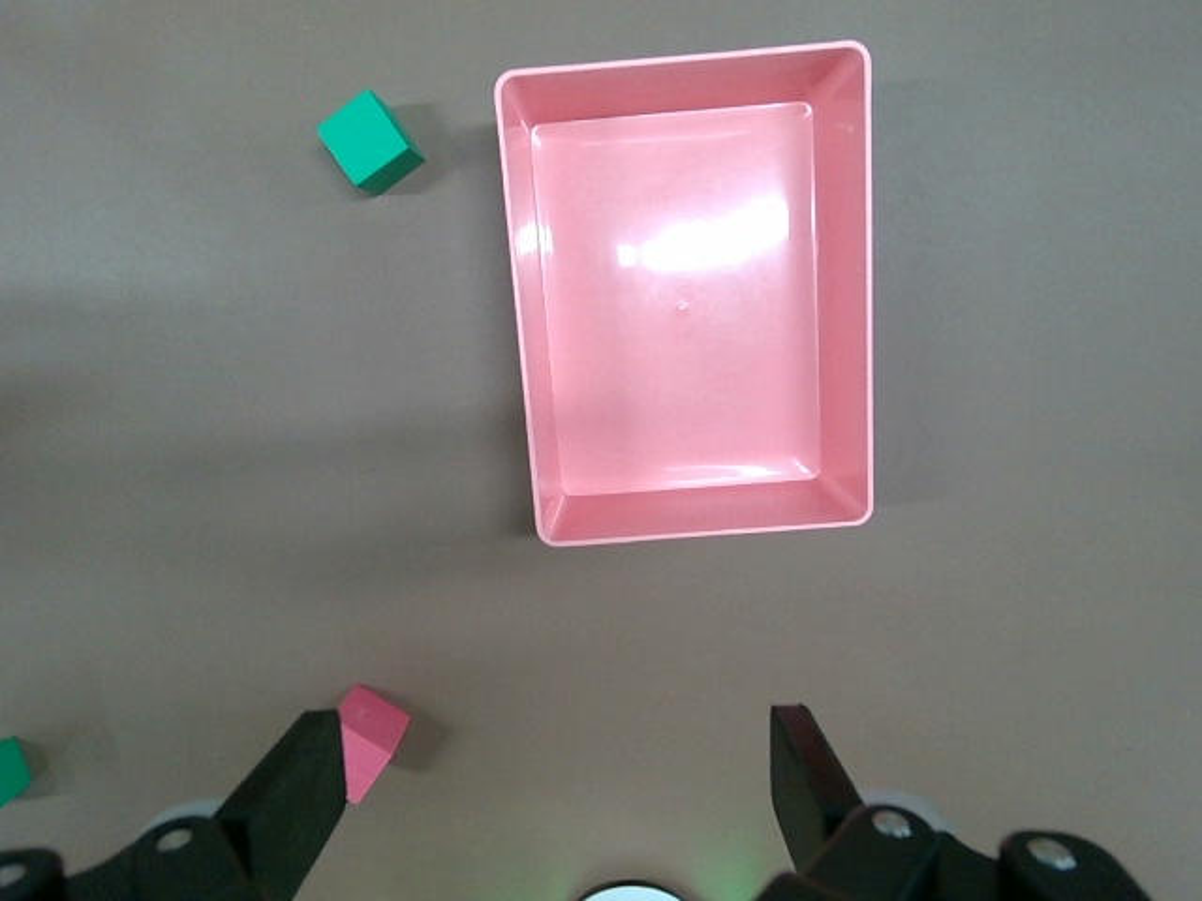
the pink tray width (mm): 243
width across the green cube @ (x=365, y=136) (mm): 51
